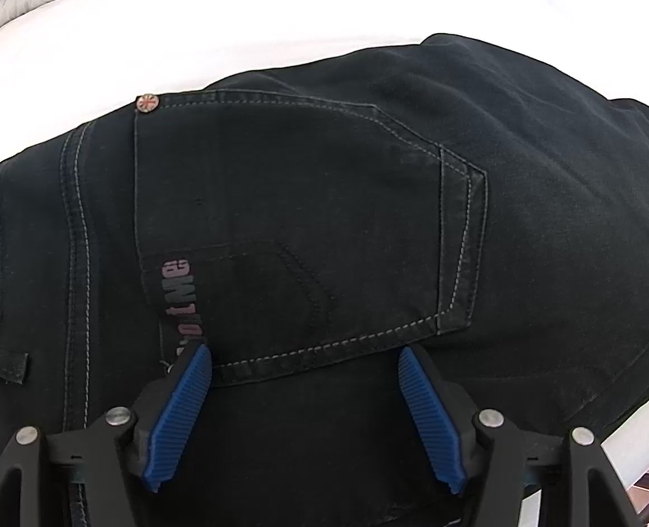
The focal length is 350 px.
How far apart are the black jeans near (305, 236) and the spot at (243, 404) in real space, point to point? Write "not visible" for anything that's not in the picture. The spot at (243, 404) lies at a distance from the black jeans near (305, 236) of about 6.8 centimetres.
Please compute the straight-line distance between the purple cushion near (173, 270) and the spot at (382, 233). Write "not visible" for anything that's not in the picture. not visible
